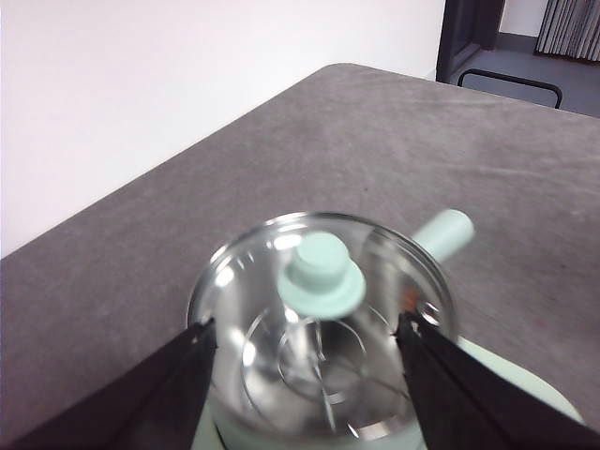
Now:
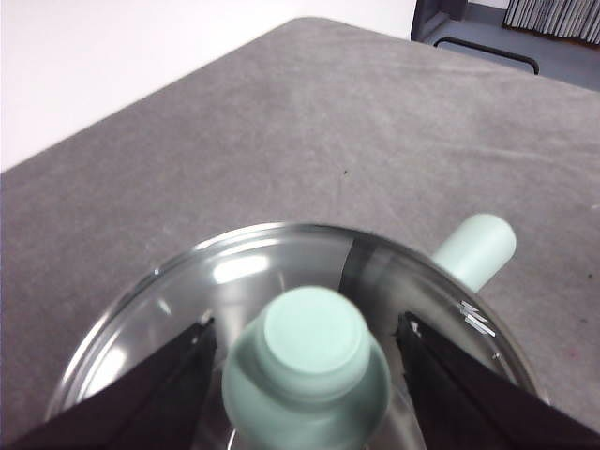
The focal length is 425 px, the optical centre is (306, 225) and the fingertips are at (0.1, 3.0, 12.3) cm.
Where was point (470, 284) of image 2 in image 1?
[433, 253]
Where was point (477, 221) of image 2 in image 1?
[445, 214]
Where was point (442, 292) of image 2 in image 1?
[410, 252]
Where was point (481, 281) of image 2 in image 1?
[443, 253]
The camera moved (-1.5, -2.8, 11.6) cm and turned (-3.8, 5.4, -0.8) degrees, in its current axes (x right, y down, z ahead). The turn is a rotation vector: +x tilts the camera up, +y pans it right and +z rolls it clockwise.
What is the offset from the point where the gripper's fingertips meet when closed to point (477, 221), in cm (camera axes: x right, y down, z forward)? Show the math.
Same point in image 1: (445, 214)
Lens distortion: small
Corrected for the turn = (445, 214) rotated by (3.8, -5.4, 0.8) degrees = (403, 188)
Disparity in x = 403 - 477 = -74 px
Pixels from centre = 403 - 306 = 97 px
Depth = (focal length × move right - pixels from centre × move ahead) / disparity = (425 × (-1.5) - 97 × 11.6) / (-74) = (-637.5 - 1125.2) / (-74) = -1762.7 / (-74) = 23.8 cm
Right of the camera = (x - centre x) × depth / focal length = (477 - 306) × 23.8 / 425 = 9.6 cm
Down from the camera = (y - centre y) × depth / focal length = (221 - 225) × 23.8 / 425 = -0.2 cm
From the fingertips = (right, down, depth) - fingertips = (9.6, -0.2, 23.8) - (0.1, 3.0, 12.3) = (9.5, -3.2, 11.5) cm
Between the fingers? no
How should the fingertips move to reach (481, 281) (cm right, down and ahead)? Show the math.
Same point in image 1: (443, 253)
Lens distortion: small
Corrected for the turn = (443, 253) rotated by (3.8, -5.4, 0.8) degrees = (400, 226)
Disparity in x = 400 - 481 = -81 px
Pixels from centre = 400 - 306 = 94 px
Depth = (focal length × move right - pixels from centre × move ahead) / disparity = (425 × (-1.5) - 94 × 11.6) / (-81) = (-637.5 - 1090.4) / (-81) = -1727.9 / (-81) = 21.3 cm
Right of the camera = (x - centre x) × depth / focal length = (481 - 306) × 21.3 / 425 = 8.8 cm
Down from the camera = (y - centre y) × depth / focal length = (281 - 225) × 21.3 / 425 = 2.8 cm
From the fingertips = (right, down, depth) - fingertips = (8.8, 2.8, 21.3) - (0.1, 3.0, 12.3) = (8.7, -0.2, 9.0) cm
Between the fingers? no
